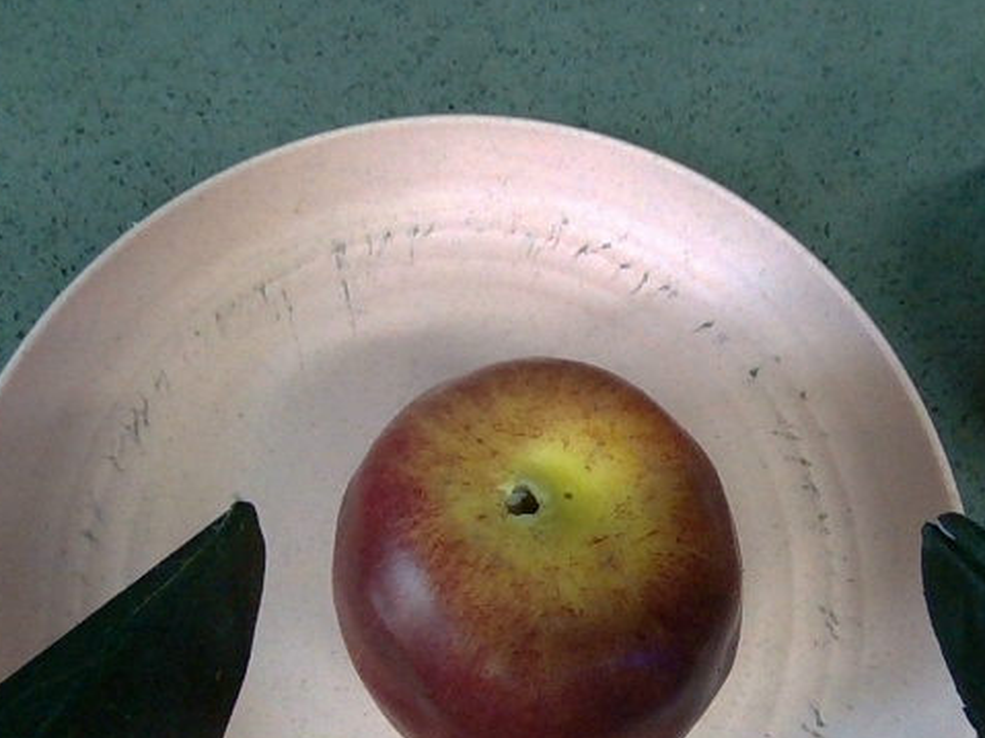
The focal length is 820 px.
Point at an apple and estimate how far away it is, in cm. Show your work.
Pixel: (537, 554)
Opposite edges: (388, 426), (690, 728)
Apparent size = √((690 - 388)² + (728 - 426)²) = 427 px
Actual size ≈ 7.2 cm
Depth = focal length × actual size / apparent size = 820 × 7.2 / 427 = 13.8 cm
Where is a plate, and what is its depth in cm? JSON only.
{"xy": [231, 354], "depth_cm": 21.8}
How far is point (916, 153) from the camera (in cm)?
27.0
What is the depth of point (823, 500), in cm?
20.5
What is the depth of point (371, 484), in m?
0.141
